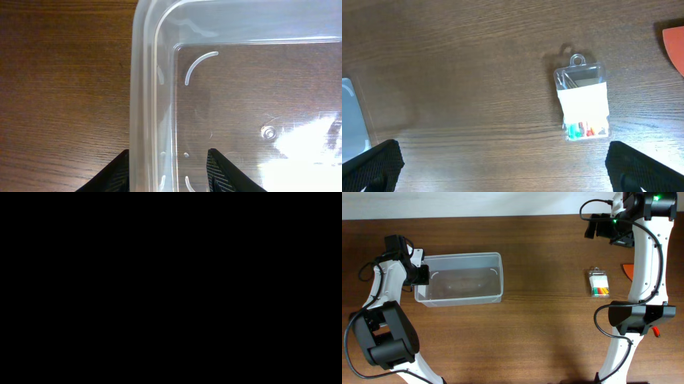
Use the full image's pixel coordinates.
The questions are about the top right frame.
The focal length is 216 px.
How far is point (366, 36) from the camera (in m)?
0.39
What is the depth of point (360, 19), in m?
0.39
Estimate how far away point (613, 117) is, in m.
0.33
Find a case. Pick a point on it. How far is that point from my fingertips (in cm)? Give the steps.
Where the fingertips would meet: pixel (501, 151), depth ≈ 9.5 cm
Case: pixel (584, 103), depth ≈ 29.8 cm
Ahead = object depth - fingertip depth = 29.8 - 9.5 = 20.3 cm
Right of the fingertips ≈ 11.5 cm
Down from the fingertips ≈ 0.9 cm
Total distance = √(ahead² + right² + down²) = √(20.3² + 11.5² + 0.9²) = 23.3 cm
